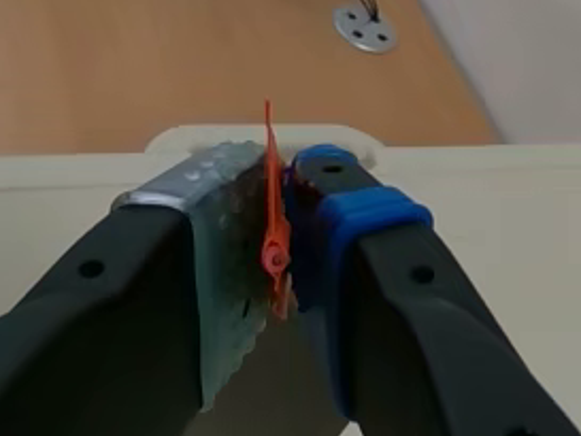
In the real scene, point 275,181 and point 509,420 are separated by 6.5 cm, point to point.
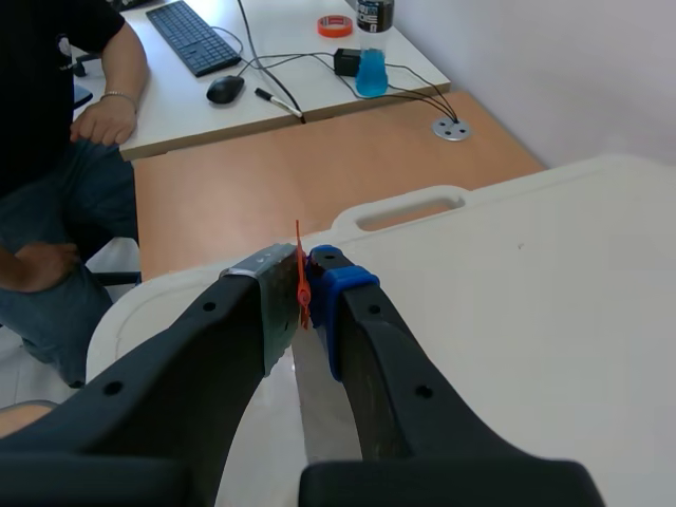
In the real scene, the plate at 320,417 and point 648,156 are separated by 57.2 cm, point to point.
